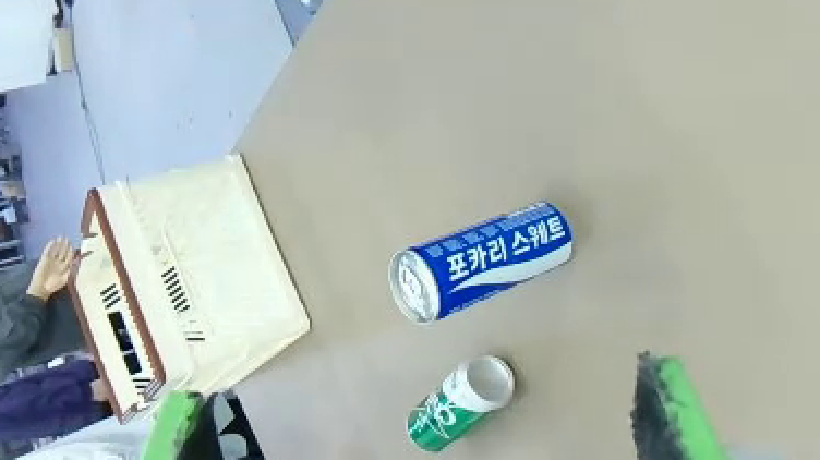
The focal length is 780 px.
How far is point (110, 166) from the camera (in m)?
4.239
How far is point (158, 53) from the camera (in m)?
3.376
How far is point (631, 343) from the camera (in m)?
0.555
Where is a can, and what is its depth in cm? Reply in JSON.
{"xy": [445, 273], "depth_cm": 50.4}
